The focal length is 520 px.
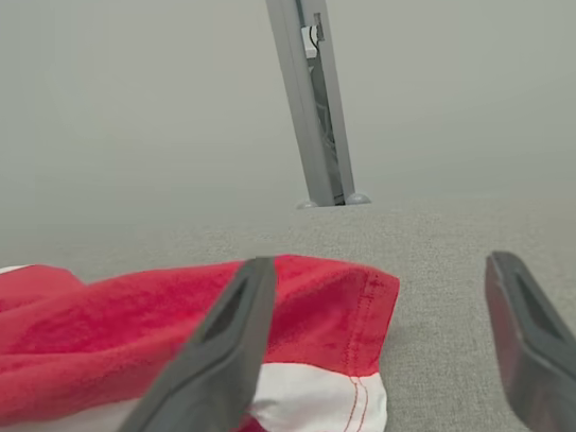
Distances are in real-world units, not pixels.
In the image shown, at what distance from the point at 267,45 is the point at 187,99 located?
139 millimetres

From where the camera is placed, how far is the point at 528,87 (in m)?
0.660

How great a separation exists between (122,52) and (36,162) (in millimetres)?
229

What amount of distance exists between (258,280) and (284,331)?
0.156 metres

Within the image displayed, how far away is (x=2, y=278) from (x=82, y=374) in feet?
0.651

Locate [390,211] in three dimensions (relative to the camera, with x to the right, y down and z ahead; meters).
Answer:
(0.087, -0.004, 0.439)

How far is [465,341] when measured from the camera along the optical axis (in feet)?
0.893

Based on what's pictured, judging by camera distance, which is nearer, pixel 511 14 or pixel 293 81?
pixel 511 14

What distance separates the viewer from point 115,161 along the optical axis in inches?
32.24

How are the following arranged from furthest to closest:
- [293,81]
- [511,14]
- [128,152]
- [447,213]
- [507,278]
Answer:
[128,152] > [293,81] > [511,14] > [447,213] > [507,278]

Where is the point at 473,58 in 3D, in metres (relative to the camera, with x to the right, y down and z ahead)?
(0.243, -0.208, 0.660)

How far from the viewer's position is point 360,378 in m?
0.249

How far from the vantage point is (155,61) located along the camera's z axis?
2.420ft

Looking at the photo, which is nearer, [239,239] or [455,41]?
[239,239]

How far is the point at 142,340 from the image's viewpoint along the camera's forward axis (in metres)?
0.243

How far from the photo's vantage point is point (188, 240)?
1.514 ft

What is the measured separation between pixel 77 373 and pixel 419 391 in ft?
0.500

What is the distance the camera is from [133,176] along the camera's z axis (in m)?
0.826

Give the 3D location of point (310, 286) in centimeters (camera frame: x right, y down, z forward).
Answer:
(1.1, 3.3, 24.7)

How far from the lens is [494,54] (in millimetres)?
652

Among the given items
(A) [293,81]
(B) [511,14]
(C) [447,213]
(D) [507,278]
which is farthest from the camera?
(A) [293,81]

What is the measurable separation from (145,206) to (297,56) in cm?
33.3

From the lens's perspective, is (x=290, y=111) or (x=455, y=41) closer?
(x=455, y=41)
